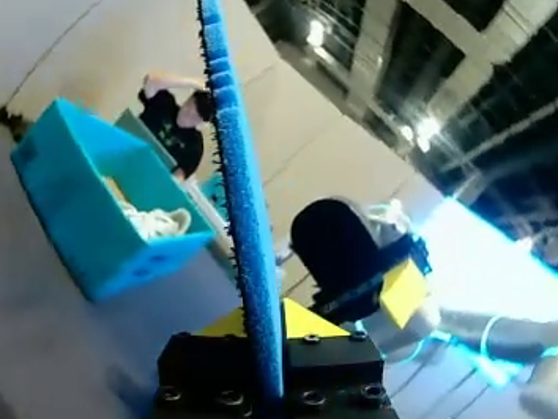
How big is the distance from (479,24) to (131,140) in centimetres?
456.1

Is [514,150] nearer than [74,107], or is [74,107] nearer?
[74,107]

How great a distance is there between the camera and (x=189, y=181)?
2.025m

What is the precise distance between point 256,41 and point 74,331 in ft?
9.078

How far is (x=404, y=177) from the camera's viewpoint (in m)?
2.291

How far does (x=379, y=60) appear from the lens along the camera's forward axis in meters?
5.289

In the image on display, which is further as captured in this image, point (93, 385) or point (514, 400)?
point (514, 400)

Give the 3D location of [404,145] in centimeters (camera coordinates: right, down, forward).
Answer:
(247.9, -121.8, 616.9)

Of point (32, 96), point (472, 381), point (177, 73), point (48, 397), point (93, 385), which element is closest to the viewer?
point (48, 397)

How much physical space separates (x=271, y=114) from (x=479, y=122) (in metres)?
3.760

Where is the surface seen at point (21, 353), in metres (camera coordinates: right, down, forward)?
(-0.271, 0.164, 0.252)

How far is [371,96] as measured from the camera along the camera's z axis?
20.056 feet

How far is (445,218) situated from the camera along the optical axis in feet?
5.946

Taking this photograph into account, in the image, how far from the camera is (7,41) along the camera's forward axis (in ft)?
3.829

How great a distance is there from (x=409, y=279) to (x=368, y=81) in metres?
6.495

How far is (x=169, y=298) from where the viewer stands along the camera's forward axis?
25.69 inches

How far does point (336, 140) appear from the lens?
8.343 feet

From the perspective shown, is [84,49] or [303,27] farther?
[303,27]

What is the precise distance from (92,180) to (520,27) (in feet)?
14.581

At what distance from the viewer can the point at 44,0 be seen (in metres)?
1.159

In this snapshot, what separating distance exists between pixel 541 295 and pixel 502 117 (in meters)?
3.840

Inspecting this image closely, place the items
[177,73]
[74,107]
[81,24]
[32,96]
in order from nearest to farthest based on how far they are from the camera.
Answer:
[74,107], [81,24], [32,96], [177,73]

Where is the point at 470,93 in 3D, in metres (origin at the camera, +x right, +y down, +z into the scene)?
(2.943, -1.690, 4.259)
